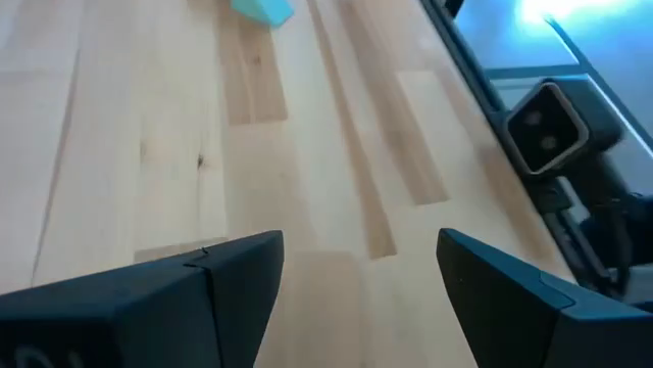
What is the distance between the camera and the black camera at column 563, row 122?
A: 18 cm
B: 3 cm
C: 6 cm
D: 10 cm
A

